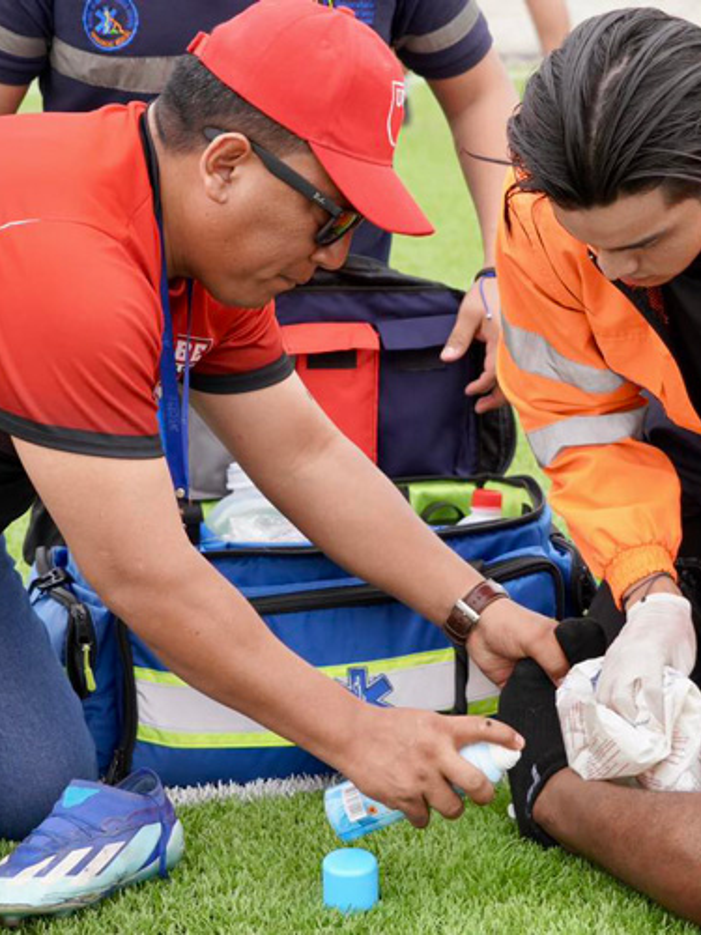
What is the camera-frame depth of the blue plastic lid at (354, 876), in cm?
245.5
